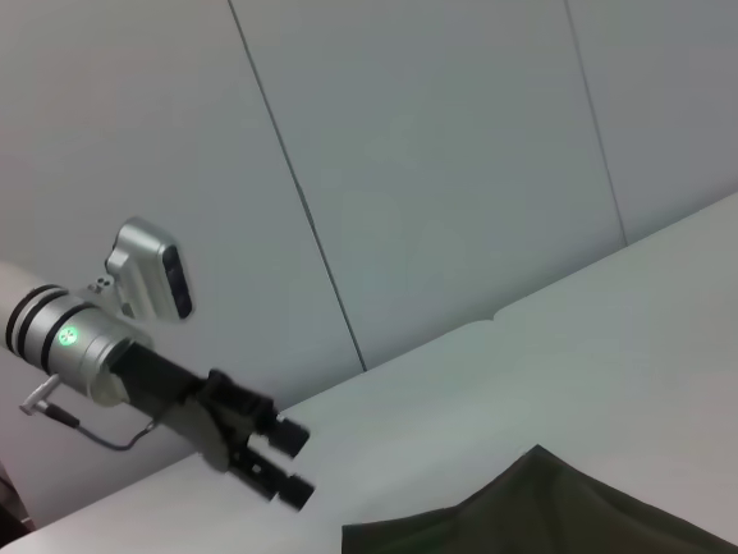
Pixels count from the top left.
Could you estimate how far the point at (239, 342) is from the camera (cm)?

The point at (239, 342) sits 87.3 centimetres from the camera.

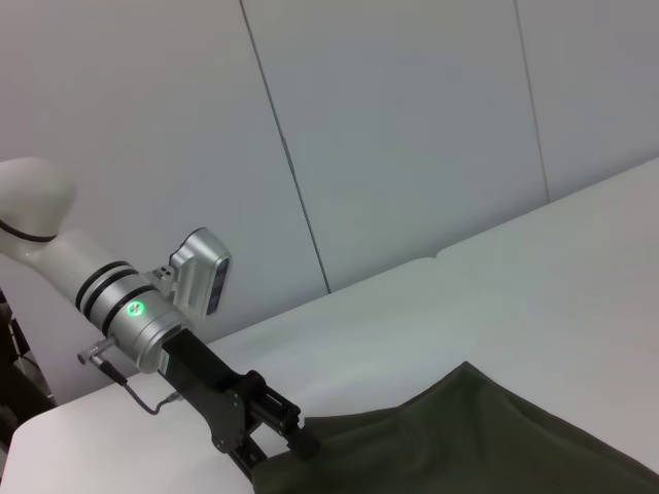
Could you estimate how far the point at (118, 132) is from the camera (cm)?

The point at (118, 132) sits 77.5 centimetres from the camera.

